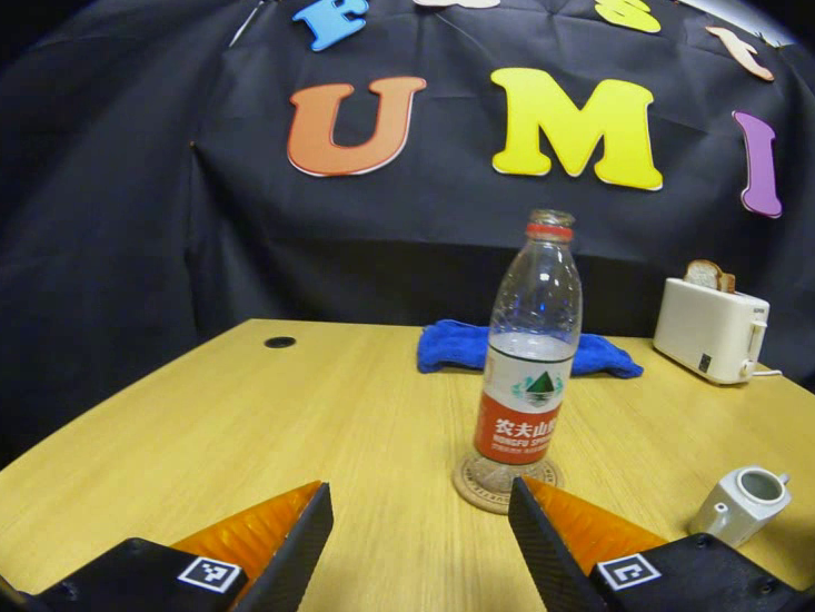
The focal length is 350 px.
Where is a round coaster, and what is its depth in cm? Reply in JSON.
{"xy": [476, 493], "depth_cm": 21.5}
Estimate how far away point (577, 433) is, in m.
0.290
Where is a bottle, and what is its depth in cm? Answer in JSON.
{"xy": [535, 323], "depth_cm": 18.0}
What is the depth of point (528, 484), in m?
0.135
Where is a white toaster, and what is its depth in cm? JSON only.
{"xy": [708, 337], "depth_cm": 38.1}
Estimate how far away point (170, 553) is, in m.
0.062
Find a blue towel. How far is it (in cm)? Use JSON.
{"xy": [451, 339], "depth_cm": 49.9}
